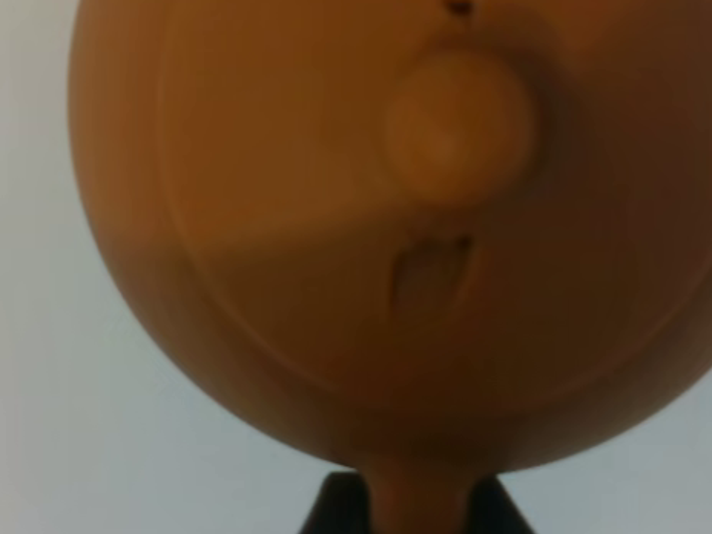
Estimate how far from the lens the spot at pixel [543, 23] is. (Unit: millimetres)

91 mm

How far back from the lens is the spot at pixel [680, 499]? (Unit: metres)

0.354 m

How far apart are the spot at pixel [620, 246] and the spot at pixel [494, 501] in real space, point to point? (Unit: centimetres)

3.3 cm

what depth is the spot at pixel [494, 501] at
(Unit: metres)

0.107 m

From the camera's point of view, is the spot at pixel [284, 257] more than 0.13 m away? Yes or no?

No

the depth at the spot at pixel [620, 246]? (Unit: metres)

0.098 m

